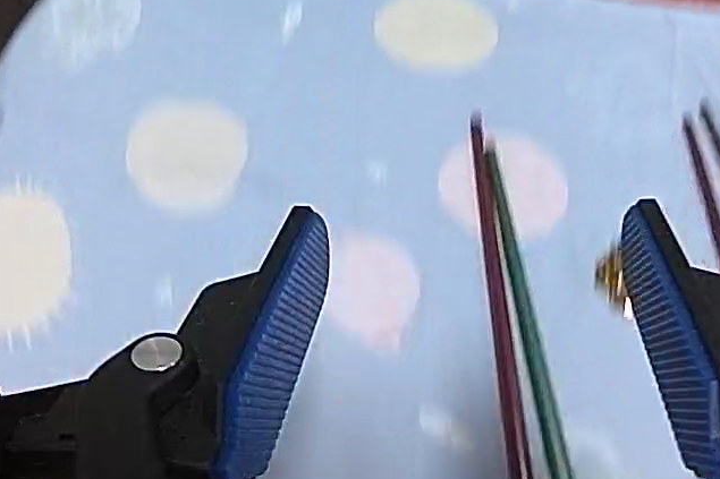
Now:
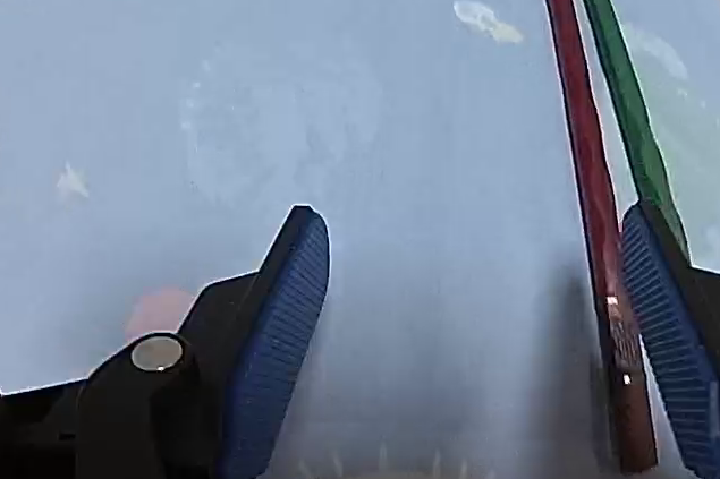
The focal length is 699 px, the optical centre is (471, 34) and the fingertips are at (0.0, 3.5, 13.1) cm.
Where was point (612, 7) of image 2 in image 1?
[559, 414]
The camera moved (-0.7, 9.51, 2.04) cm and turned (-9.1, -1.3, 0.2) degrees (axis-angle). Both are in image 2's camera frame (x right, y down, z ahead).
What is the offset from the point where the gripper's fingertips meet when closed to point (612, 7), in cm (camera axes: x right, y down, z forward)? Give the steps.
In image 1: (559, 414)
Lens distortion: too large to triangulate
Depth: about 19.7 cm
Right of the camera = (x - centre x) * depth / focal length = (612 - 471) * 19.7 / 699 = 4.0 cm
Down from the camera = (y - centre y) * depth / focal length = (7 - 34) * 19.7 / 699 = -0.8 cm
From the fingertips = (right, down, depth) - fingertips = (4.0, -0.8, 19.7) - (0.0, 3.5, 13.1) = (4.0, -4.3, 6.6) cm
Between the fingers? no
